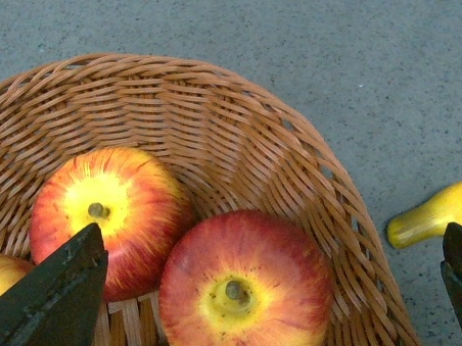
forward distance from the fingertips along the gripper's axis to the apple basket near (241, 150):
12 centimetres.
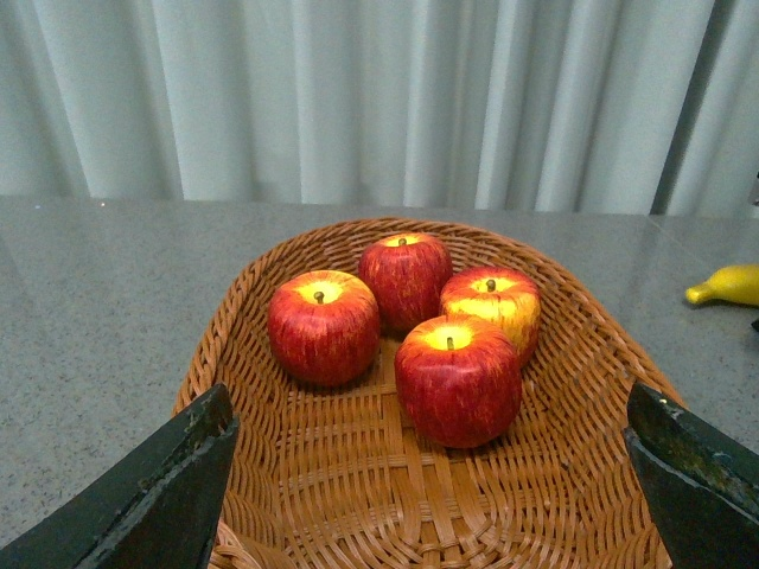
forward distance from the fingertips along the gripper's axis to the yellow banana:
29 centimetres.
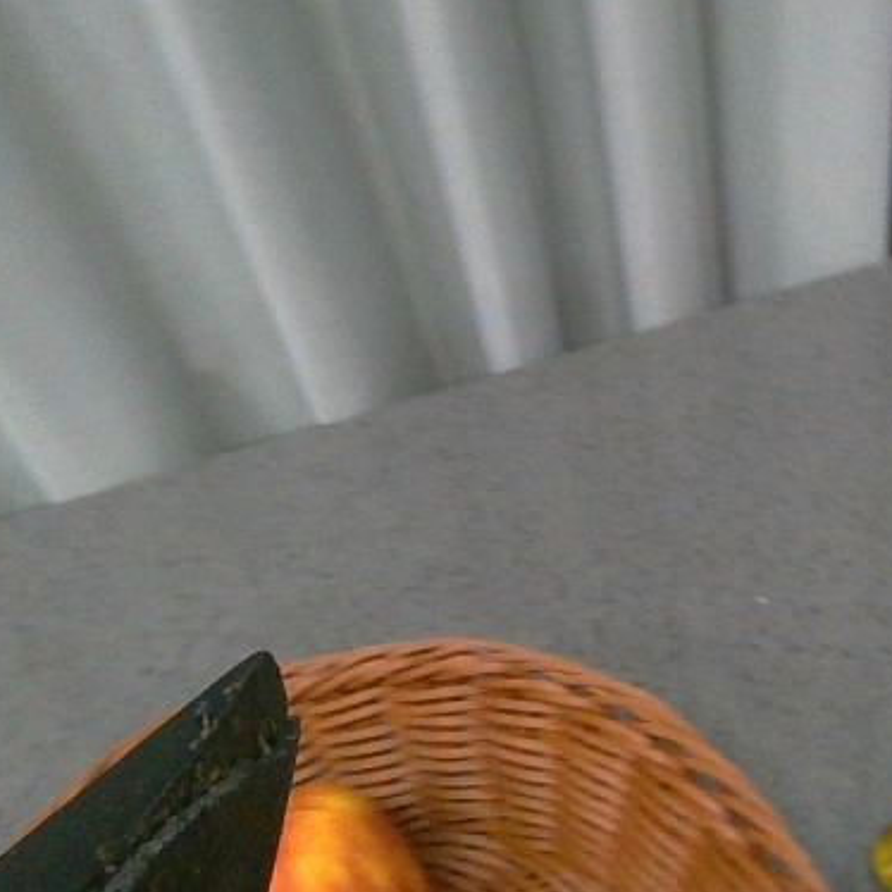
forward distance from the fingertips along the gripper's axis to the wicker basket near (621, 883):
10 centimetres.
